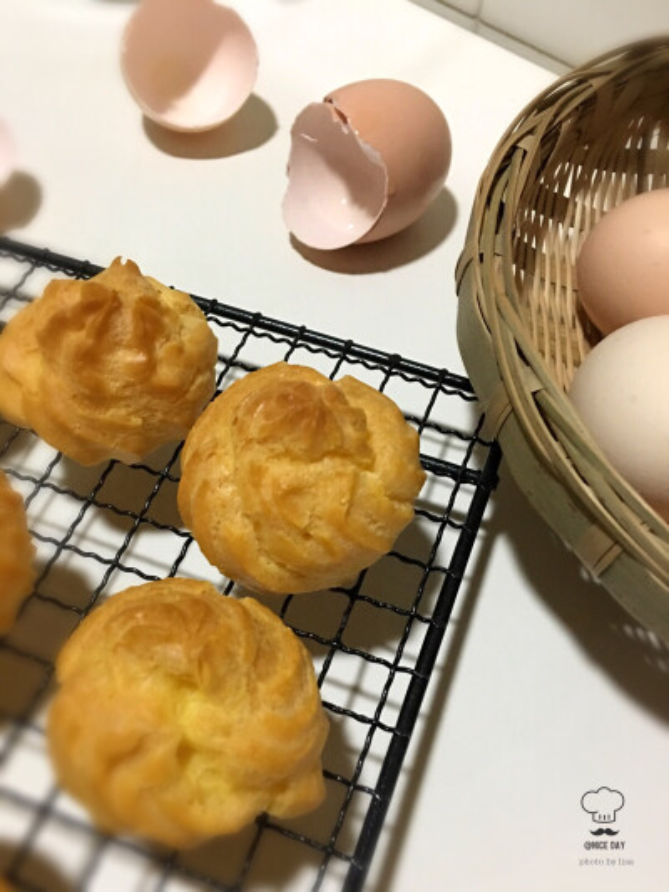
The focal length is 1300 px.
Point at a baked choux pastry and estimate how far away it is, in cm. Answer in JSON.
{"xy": [186, 713], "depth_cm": 25.8}
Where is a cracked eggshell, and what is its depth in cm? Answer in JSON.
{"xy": [365, 163], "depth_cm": 37.7}
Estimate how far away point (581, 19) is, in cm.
42.3
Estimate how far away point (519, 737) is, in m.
0.302
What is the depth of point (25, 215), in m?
0.398
